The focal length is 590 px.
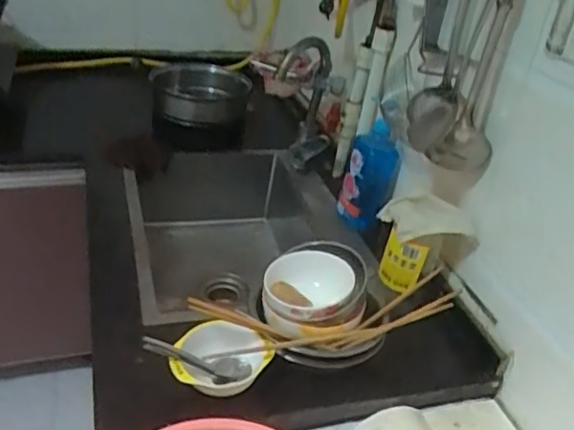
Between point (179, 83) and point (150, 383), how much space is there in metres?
0.96

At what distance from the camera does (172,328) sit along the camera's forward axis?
0.88 metres

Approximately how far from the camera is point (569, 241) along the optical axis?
85.0 centimetres

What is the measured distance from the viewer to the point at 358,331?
0.84m

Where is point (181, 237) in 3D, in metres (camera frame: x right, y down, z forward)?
(-0.262, 0.056, 1.465)

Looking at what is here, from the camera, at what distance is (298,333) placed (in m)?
0.82

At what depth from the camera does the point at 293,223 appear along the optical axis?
57.11 inches

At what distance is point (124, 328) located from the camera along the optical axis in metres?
0.85

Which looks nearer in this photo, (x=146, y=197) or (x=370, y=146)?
(x=370, y=146)

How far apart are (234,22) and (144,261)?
1.23m

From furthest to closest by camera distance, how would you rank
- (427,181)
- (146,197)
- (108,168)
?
(146,197)
(108,168)
(427,181)

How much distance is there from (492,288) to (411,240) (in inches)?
5.69

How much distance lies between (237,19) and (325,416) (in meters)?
1.54

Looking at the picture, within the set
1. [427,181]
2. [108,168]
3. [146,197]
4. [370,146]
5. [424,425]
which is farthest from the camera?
[146,197]

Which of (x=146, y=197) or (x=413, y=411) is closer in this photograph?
(x=413, y=411)

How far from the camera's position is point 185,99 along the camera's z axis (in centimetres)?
144.8

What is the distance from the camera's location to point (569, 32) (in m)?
0.70

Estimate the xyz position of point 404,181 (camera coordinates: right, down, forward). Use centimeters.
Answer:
(21.5, -6.2, 108.6)

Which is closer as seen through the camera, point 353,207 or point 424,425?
point 424,425

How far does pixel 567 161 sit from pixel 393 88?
1.079ft

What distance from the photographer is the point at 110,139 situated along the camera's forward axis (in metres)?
1.45

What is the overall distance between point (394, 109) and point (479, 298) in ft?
1.19

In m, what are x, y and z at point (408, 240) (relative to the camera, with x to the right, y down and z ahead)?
(0.194, 0.041, 0.947)
